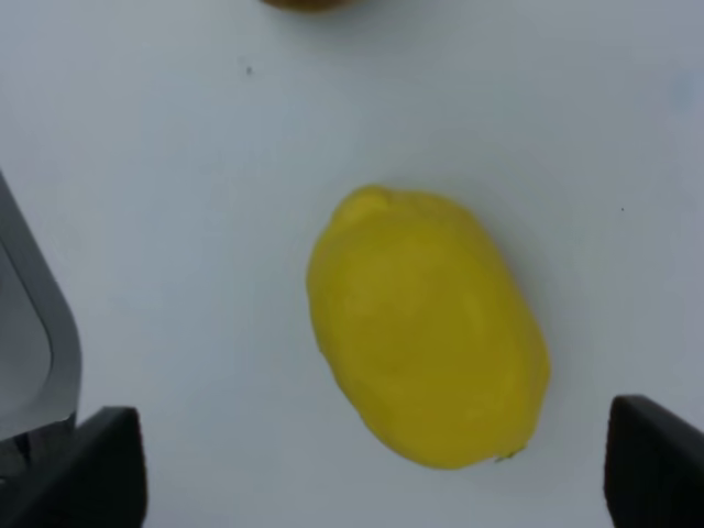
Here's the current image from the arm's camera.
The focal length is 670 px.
(1) Report fingertip-to-yellow lemon located at (429, 330) range. [centimetres]
Solution: approx. 6.4 cm
